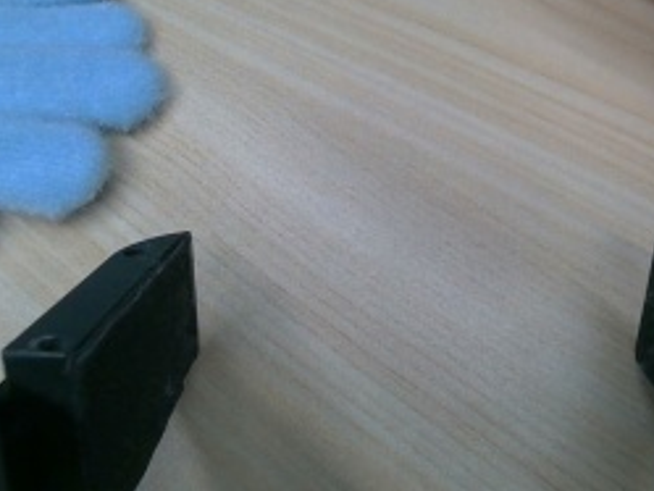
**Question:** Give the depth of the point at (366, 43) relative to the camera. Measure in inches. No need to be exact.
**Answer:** 5

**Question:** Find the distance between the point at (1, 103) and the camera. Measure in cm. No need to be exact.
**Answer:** 12

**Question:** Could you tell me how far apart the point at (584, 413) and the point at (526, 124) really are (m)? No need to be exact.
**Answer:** 0.06

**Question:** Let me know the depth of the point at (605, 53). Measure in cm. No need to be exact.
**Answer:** 13

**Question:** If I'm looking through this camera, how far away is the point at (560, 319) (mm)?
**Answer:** 104

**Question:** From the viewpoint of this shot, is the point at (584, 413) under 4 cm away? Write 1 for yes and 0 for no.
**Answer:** 0

